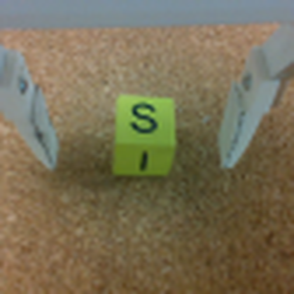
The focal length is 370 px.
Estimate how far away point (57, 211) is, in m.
0.21
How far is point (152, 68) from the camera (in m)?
0.28
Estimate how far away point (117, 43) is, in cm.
28.7
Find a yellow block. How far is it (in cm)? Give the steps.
Location: (145, 134)
Opposite edges: (143, 96), (143, 173)
Apparent size = 173 - 96 = 77 px
Real size ~ 4.5 cm
Depth = focal length * real size / apparent size = 370 * 4.5 / 77 = 21.6 cm
